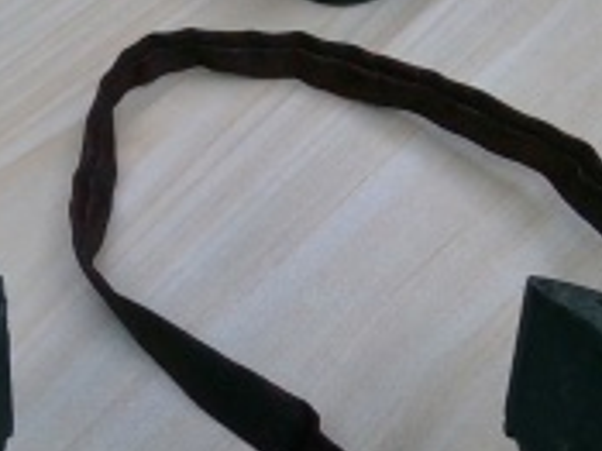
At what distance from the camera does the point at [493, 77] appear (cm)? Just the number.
20.3
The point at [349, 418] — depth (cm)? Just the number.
15.5
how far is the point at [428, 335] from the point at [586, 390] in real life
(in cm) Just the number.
7.7
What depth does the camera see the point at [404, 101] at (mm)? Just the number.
194
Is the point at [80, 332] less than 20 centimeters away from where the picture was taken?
yes
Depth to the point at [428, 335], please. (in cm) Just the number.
16.5
